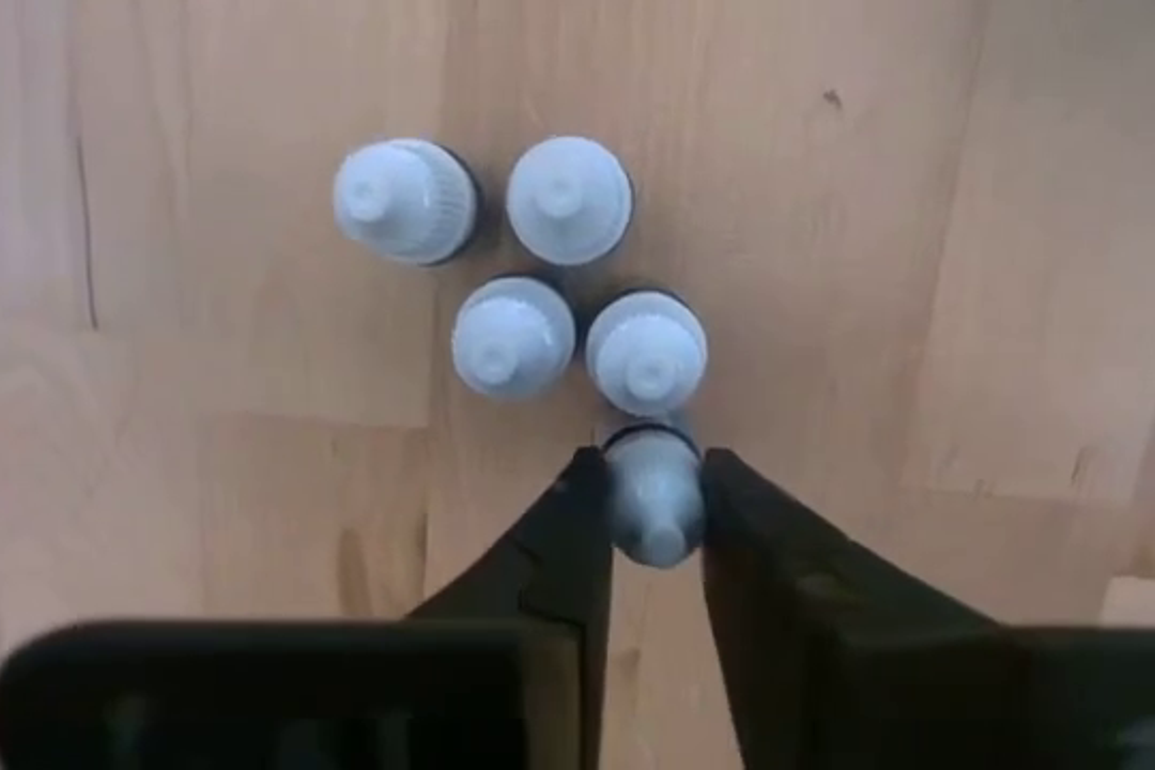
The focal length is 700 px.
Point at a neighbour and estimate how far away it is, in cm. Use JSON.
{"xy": [647, 351], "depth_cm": 9.1}
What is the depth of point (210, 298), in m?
0.131
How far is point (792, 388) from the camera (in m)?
0.133
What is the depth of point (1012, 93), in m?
0.121
